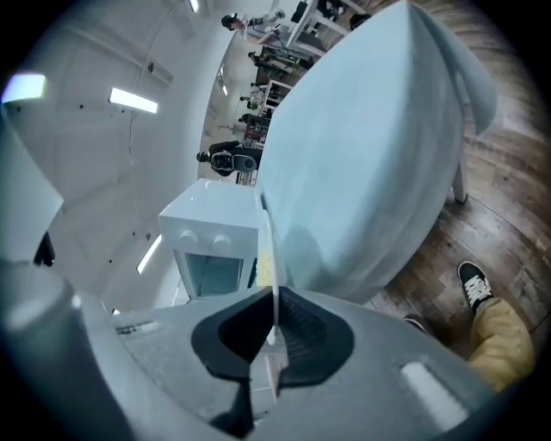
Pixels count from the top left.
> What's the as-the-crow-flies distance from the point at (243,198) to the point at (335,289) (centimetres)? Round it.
36 cm
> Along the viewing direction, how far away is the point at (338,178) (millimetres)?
123 mm
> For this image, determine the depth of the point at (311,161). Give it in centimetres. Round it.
17 cm
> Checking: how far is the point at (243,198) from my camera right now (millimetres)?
405 mm
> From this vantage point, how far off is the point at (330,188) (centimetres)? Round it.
14 cm
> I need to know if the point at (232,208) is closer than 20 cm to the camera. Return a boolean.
false
